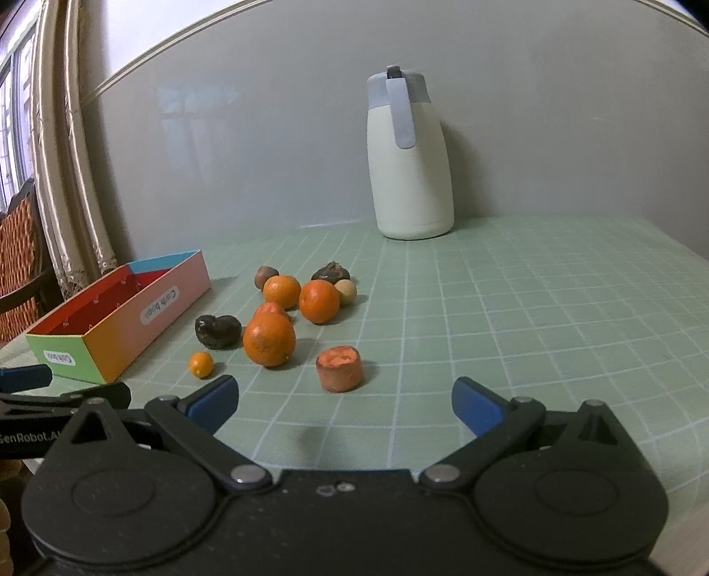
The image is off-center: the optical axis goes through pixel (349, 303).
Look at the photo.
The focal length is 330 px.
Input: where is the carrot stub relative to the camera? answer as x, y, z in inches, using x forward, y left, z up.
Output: (8.1, 0.2, -1.6)
